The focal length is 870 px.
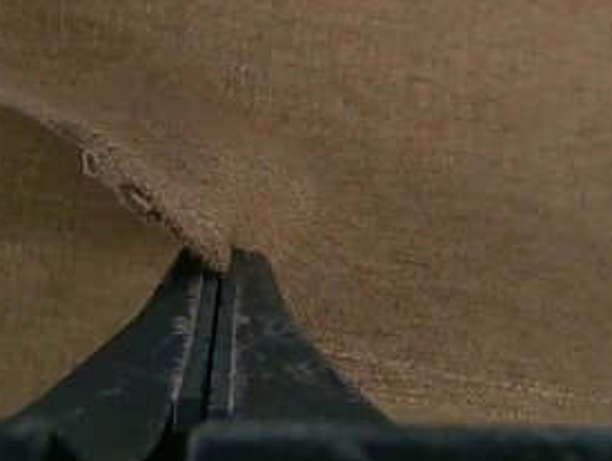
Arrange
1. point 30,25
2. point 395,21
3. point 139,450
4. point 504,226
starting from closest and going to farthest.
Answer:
point 139,450 → point 30,25 → point 395,21 → point 504,226

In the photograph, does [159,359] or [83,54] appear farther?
[83,54]

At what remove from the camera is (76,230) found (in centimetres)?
21.8

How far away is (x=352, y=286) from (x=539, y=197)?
0.238 ft

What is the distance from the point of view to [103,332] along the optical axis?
22.8 centimetres

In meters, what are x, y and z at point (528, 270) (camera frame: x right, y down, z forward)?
(0.072, 0.013, 0.287)

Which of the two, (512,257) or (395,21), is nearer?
(395,21)

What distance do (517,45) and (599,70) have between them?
3.6cm

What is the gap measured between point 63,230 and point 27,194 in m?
0.01

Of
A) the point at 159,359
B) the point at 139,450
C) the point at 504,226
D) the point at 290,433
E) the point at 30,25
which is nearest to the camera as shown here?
the point at 290,433

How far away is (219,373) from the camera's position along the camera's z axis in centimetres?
9.2

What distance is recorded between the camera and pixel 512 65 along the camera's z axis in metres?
0.27

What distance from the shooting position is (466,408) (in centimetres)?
28.7

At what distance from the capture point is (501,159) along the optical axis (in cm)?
27.2

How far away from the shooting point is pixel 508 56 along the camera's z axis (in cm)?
26.6

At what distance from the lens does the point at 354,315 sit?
25.8cm

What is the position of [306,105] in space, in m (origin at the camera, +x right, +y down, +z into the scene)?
(0.000, -0.034, 0.239)

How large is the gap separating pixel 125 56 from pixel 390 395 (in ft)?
0.43

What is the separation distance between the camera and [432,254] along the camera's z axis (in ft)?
0.88

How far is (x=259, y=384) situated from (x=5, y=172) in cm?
14.1

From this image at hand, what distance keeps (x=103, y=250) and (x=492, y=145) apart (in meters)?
0.12

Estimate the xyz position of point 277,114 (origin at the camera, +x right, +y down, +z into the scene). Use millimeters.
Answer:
(-8, -32, 236)

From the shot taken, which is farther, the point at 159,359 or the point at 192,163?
the point at 192,163
